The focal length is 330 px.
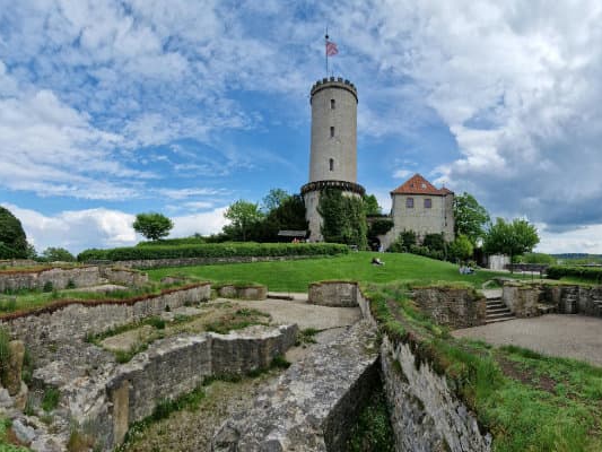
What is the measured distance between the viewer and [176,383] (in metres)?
7.89

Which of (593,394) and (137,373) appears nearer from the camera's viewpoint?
(593,394)

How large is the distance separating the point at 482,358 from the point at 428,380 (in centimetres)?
85

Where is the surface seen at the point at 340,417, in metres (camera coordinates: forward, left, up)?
(5.75, -0.69, -3.32)

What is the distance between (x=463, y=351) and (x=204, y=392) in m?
6.32

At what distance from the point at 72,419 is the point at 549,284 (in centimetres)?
1754

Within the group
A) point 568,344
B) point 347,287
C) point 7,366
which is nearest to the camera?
point 7,366

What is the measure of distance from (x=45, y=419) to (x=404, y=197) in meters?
44.1

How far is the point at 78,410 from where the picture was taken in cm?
549

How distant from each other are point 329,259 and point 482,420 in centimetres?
2542

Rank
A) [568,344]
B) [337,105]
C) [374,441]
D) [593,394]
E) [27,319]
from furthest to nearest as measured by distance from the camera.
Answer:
[337,105] → [568,344] → [27,319] → [374,441] → [593,394]

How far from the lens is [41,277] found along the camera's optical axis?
15.4 m

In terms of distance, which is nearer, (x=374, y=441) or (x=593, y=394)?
(x=593, y=394)

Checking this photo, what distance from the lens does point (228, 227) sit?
53.1 m

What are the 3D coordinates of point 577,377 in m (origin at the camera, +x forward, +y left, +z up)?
(4.07, -3.40, -1.87)

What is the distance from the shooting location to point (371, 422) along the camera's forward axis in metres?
6.56

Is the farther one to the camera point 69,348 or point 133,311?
point 133,311

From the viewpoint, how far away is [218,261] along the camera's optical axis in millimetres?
28300

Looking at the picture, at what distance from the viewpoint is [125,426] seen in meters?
6.60

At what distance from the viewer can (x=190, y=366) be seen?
8.28 m

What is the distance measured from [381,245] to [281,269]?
78.3 ft

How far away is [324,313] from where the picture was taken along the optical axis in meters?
13.5

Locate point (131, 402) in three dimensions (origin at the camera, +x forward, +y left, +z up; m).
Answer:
(6.78, 3.48, -3.63)
